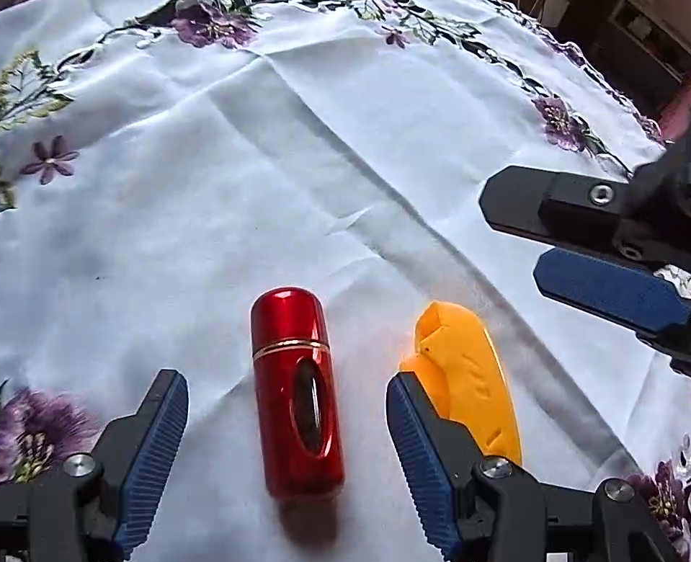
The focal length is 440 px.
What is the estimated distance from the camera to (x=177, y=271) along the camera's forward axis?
6.62 inches

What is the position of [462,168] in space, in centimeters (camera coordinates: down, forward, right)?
(-6.4, 24.5, 6.9)

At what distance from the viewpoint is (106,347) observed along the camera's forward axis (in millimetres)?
144

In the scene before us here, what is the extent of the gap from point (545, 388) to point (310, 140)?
16.7cm

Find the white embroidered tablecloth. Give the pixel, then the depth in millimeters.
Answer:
(289, 162), 212 millimeters

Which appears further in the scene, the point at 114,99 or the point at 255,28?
the point at 255,28

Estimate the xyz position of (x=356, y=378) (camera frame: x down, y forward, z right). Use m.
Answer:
(0.037, 0.165, 0.005)

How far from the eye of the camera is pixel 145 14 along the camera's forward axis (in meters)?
0.242

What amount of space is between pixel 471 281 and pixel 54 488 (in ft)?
0.598

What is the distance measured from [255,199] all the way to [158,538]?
0.146 m

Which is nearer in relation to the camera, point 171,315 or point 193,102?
point 171,315

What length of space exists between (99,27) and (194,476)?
287mm

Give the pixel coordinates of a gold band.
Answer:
(292, 345)

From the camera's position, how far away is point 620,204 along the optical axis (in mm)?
82

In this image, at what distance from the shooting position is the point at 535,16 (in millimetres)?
1557

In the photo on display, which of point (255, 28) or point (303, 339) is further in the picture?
point (255, 28)

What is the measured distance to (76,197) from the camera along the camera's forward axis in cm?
17.1

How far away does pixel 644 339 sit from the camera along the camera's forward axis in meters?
0.120

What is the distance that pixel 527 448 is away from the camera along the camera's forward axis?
164 mm
